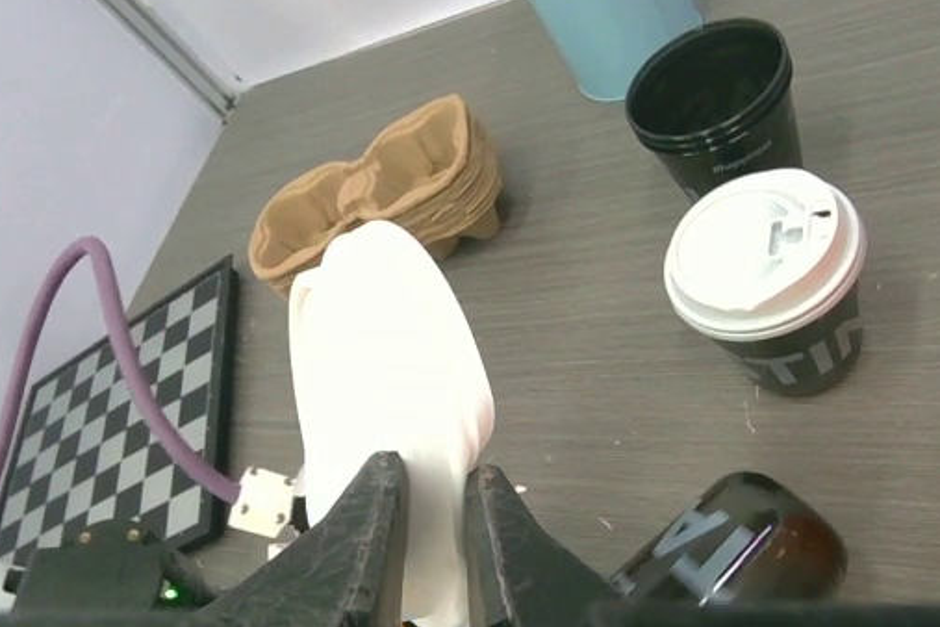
In this image, the depth of the chequered board is roughly 0.74 m.
In this image, the depth of the cup at (688, 88) is roughly 0.48 m.
In this image, the depth of the white sip lid is roughly 0.36 m.
Measured across, the white sip lid comes to 0.09 m.
Measured in 3D, the distance from the chequered board at (93, 475) to the white sip lid at (764, 258) is 0.62 m.
